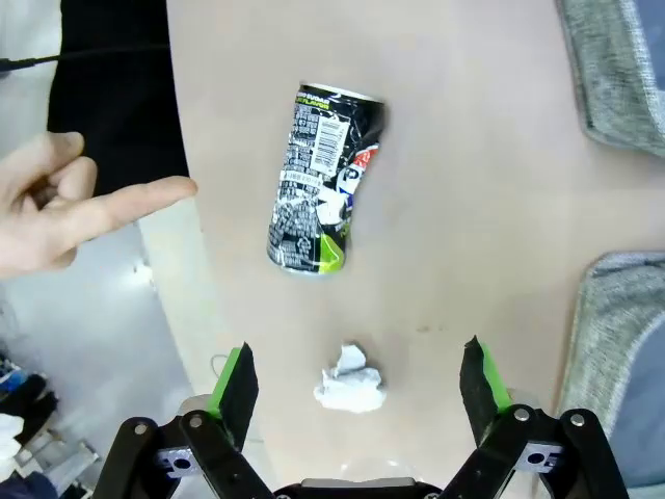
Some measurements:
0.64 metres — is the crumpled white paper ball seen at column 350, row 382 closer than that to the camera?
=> yes
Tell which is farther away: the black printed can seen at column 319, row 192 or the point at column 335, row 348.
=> The point at column 335, row 348 is more distant.
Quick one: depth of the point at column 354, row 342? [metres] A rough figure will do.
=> It's 0.28 metres away.
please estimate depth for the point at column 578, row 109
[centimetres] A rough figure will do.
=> The depth is 18 centimetres.
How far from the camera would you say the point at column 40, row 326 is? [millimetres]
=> 2135 millimetres.
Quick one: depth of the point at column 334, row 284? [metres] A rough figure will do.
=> It's roughly 0.27 metres from the lens.
